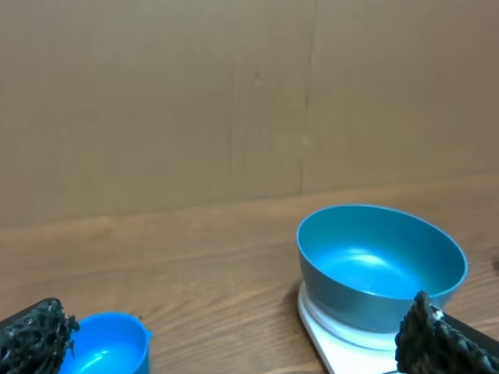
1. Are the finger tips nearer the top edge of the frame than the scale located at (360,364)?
yes
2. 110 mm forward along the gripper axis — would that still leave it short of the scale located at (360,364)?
yes
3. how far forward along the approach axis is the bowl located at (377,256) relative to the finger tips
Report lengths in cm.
~28.6 cm
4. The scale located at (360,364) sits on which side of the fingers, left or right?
right
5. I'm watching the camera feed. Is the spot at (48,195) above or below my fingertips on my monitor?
above
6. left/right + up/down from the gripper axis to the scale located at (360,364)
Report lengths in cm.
11.2 cm to the right, then 21.5 cm down
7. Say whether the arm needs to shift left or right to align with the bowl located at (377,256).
right
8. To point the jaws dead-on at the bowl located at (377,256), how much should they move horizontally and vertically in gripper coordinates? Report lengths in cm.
16.8 cm to the right, then 18.8 cm down
